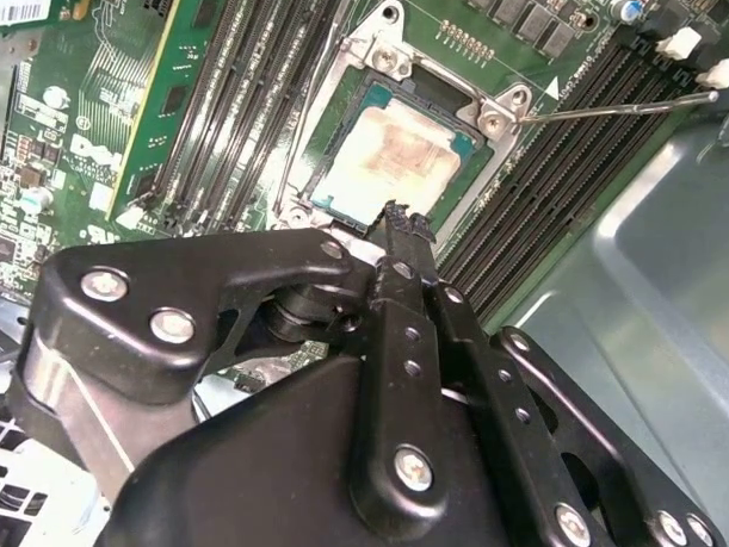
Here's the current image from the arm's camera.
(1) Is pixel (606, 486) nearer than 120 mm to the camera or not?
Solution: Yep
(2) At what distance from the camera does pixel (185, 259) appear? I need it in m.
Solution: 0.084 m
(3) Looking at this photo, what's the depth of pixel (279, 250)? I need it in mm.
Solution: 102 mm
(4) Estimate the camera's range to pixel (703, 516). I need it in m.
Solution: 0.088 m
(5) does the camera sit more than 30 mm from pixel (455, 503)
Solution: Yep
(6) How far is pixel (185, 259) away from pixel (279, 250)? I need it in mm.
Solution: 23 mm
